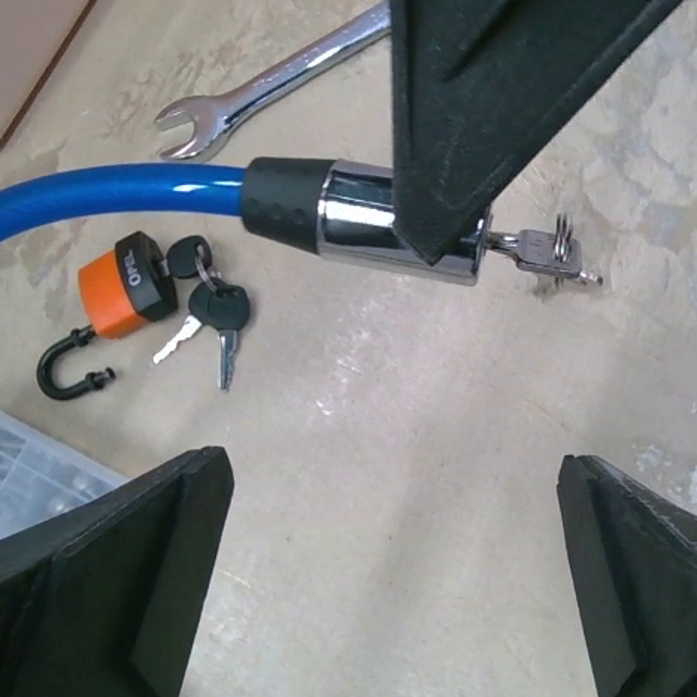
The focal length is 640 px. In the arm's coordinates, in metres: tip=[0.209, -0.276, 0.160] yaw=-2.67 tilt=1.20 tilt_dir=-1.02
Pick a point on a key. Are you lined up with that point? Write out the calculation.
Key: at (218, 312)
Where the gripper would land if lowered straight down: (469, 531)
Gap right in the image ≈ -0.123 m
Gap up in the image ≈ 0.107 m
Image right, in the arm's axes = (cos(yaw), sin(yaw)) = (cos(-2.67), sin(-2.67)) = (-0.891, -0.454)
Image up, in the arm's axes = (-sin(yaw), cos(yaw)) = (0.454, -0.891)
Move = gap right * image right + gap up * image up = -0.123 * (-0.891, -0.454) + 0.107 * (0.454, -0.891) = (0.158, -0.039) m
Target = tip + move = (0.209, -0.276) + (0.158, -0.039) = (0.367, -0.315) m
Length of the move = sqrt(0.158^2 + (-0.039)^2) = 0.163 m
Lined up (within 0.02 m)? 0.163 >= 0.02, so no
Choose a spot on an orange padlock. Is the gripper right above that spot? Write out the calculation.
Orange padlock: at (130, 288)
Where the gripper would land if lowered straight down: (469, 531)
Gap right in the image ≈ -0.164 m
Gap up in the image ≈ 0.117 m
Image right, in the arm's axes = (cos(yaw), sin(yaw)) = (cos(-2.67), sin(-2.67)) = (-0.891, -0.454)
Image up, in the arm's axes = (-sin(yaw), cos(yaw)) = (0.454, -0.891)
Move = gap right * image right + gap up * image up = -0.164 * (-0.891, -0.454) + 0.117 * (0.454, -0.891) = (0.199, -0.030) m
Target = tip + move = (0.209, -0.276) + (0.199, -0.030) = (0.408, -0.306) m
Length of the move = sqrt(0.199^2 + (-0.030)^2) = 0.201 m
Lined up (within 0.02 m)? 0.201 >= 0.02, so no
